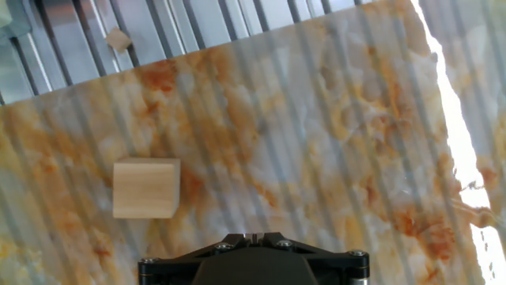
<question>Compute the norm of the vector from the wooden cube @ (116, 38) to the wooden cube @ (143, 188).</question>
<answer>7 in.</answer>
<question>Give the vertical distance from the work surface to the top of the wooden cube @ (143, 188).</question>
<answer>2 in.</answer>
